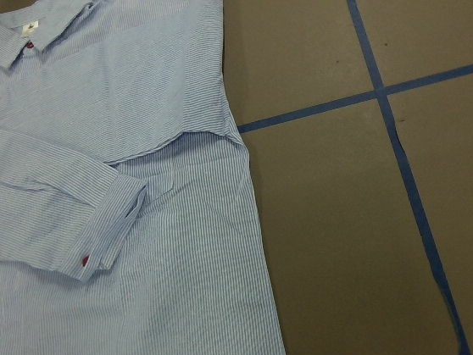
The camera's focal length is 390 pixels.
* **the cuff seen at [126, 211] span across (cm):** 4
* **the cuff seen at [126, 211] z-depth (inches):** 16
